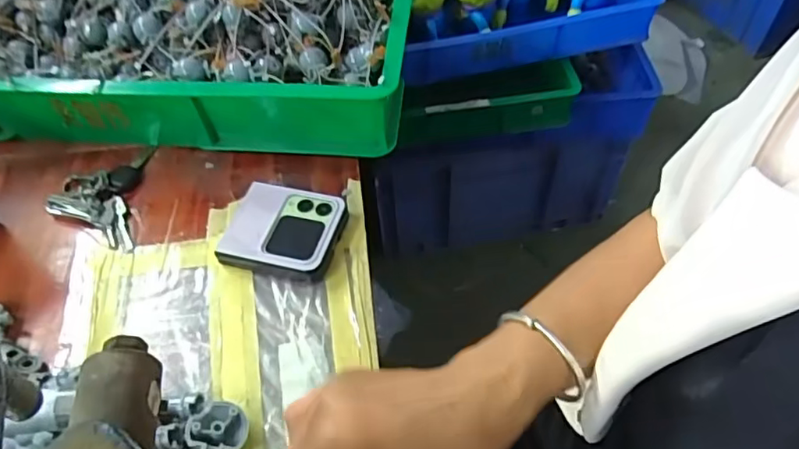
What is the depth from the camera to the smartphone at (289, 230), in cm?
45.9
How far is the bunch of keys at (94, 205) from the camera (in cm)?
49.7
